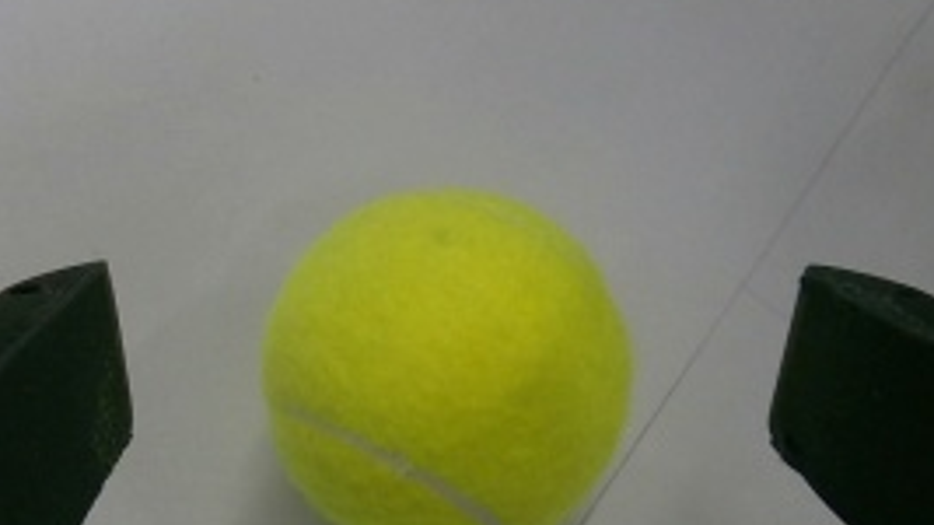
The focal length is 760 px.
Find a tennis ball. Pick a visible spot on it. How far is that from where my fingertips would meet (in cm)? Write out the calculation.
Where the fingertips would meet: at (435, 334), depth ≈ 10.8 cm
Tennis ball: at (446, 348), depth ≈ 11.1 cm
Ahead = object depth - fingertip depth = 11.1 - 10.8 = 0.3 cm
Right of the fingertips ≈ 0.2 cm
Down from the fingertips ≈ 0.2 cm
Total distance = sqrt(ahead^2 + right^2 + down^2) = sqrt(0.3^2 + 0.2^2 + 0.2^2) = 0.4 cm
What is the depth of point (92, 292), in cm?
8.8
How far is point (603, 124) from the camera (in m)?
0.216
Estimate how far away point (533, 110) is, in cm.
21.4
